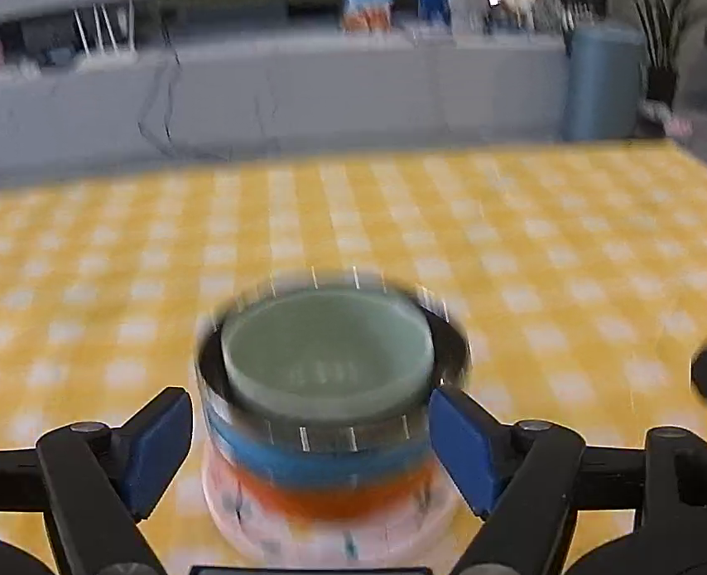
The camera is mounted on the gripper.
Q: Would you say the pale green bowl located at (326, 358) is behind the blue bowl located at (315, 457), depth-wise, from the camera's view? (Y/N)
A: Y.
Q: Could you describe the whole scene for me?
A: A stack of nested dishes, with a pale green bowl on top, sits on a table covered in a yellow and white checkered cloth. Two black gripper fingers with blue pads are on either side of the stack. Behind the table is a pale, low wall or ledge with assorted items on it, plus a blue-grey cylinder and a plant to the right.
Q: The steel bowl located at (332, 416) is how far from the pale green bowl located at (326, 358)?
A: Roughly 5.5cm.
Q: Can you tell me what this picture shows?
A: A gripper with blue pads is positioned around a stack of colorful bowls on a yellow and white checkered tablecloth.
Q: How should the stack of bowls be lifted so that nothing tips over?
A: Keep it level and lift slowly from the bottom.
